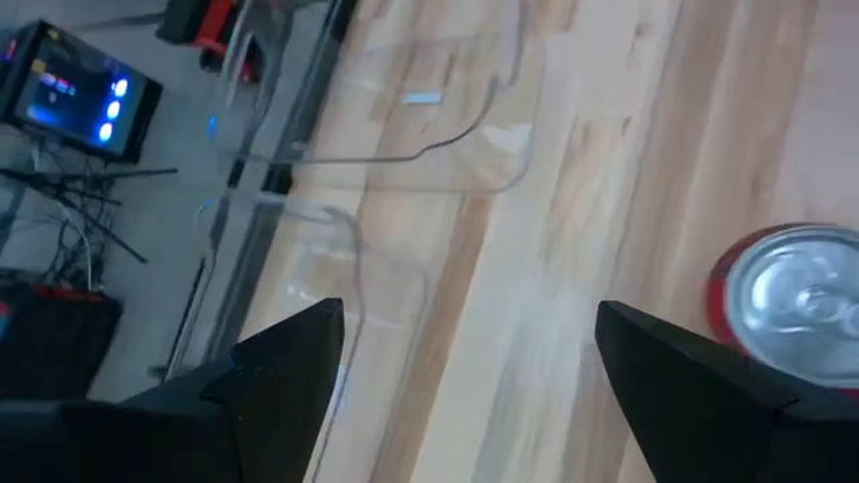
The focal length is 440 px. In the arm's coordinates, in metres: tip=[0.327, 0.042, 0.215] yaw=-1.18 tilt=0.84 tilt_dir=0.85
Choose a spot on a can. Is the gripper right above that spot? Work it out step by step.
Can: pixel (783, 282)
Where the gripper would land: (594, 382)
Error right in the picture ≈ 0.085 m
Error up in the picture ≈ 0.021 m
Picture right, in the arm's axes = (cos(yaw), sin(yaw)) = (cos(-1.18), sin(-1.18)) = (0.381, -0.925)
Picture up, in the arm's axes = (-sin(yaw), cos(yaw)) = (0.925, 0.381)
Move = error right × picture right + error up × picture up = 0.085 × (0.381, -0.925) + 0.021 × (0.925, 0.381) = (0.052, -0.071) m
New position = tip + move = (0.327, 0.042) + (0.052, -0.071) = (0.379, -0.029) m
Distance to move = √(0.052² + (-0.071)²) = 0.088 m
Lined up (within 0.02 m)? 0.088 ≥ 0.02, so no
